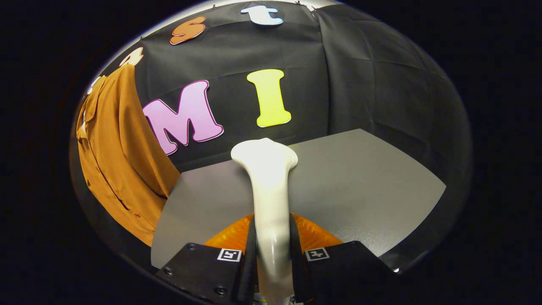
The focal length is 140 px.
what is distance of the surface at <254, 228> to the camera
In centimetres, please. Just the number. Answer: 11.3
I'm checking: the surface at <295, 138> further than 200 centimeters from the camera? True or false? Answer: False
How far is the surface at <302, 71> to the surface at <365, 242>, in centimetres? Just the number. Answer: 78.2
